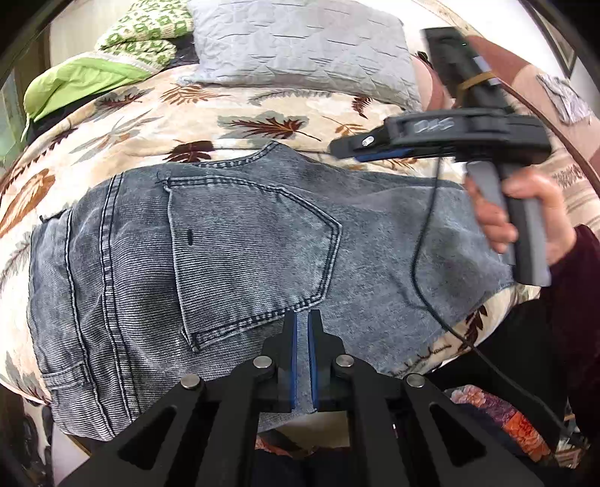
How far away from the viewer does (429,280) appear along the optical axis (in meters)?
0.20

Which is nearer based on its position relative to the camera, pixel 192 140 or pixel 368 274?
pixel 368 274

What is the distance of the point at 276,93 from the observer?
39.9cm

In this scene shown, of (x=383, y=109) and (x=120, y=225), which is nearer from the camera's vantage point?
(x=120, y=225)

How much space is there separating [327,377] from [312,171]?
0.701 ft

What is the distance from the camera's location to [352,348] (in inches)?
5.82

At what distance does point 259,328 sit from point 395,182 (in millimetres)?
240

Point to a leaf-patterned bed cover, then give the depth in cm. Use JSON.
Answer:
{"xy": [233, 109], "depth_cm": 32.3}

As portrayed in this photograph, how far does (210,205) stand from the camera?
15.5 centimetres

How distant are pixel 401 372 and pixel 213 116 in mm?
416

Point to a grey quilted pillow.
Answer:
(300, 49)

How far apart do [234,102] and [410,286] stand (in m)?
0.41

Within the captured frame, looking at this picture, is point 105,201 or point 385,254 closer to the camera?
point 105,201

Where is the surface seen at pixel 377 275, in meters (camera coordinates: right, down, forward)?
(0.065, 0.015, 0.182)

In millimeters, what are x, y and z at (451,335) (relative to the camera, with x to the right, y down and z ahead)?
(165, 85, 198)

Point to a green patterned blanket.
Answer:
(124, 49)

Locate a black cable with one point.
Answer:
(414, 269)

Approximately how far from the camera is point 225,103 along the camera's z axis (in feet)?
1.09

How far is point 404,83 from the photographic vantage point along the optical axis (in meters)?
0.47

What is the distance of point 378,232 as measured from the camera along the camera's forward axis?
0.20 m

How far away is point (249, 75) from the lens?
0.37 m
